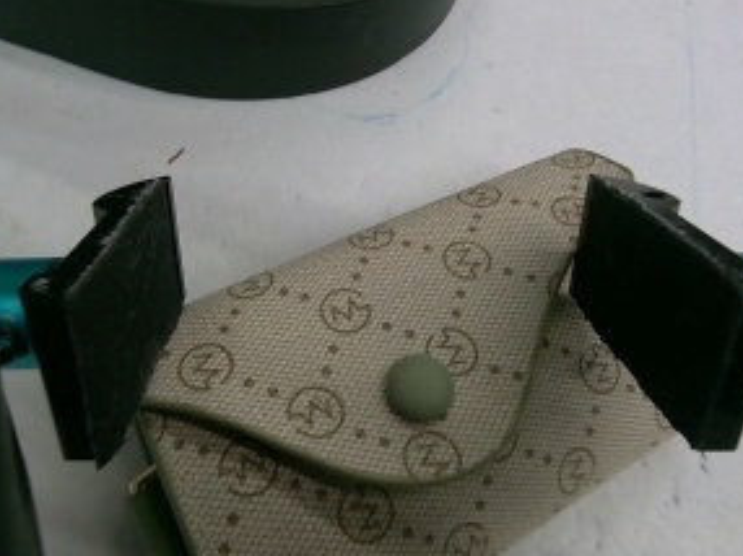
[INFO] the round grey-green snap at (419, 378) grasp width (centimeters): 1
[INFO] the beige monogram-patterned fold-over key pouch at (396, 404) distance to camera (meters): 0.08
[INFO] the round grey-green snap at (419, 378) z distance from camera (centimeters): 8
